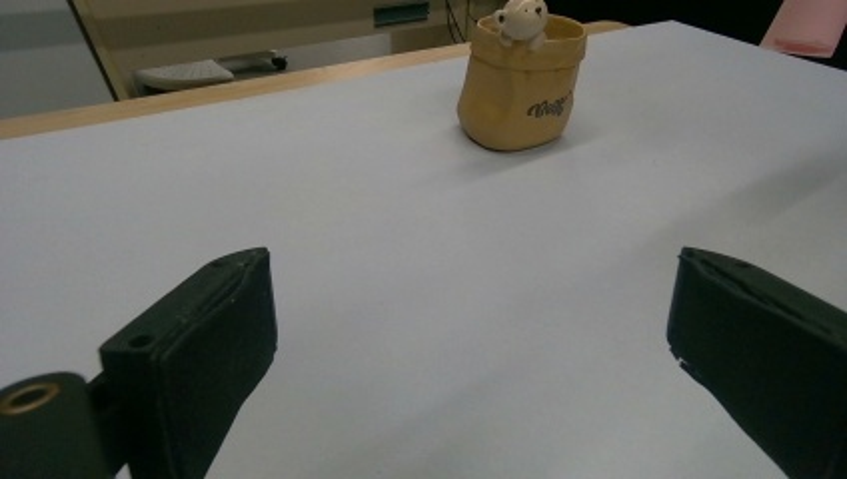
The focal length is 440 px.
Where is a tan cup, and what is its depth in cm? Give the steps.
Position in the image: (516, 102)
Edges: (469, 70), (572, 92)
Apparent size = √((572 - 469)² + (92 - 70)²) = 105 px
Actual size ≈ 7.4 cm
Distance = focal length · actual size / apparent size = 440 · 7.4 / 105 = 31.0 cm
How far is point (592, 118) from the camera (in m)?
0.364
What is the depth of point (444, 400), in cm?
17.0
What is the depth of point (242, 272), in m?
0.080
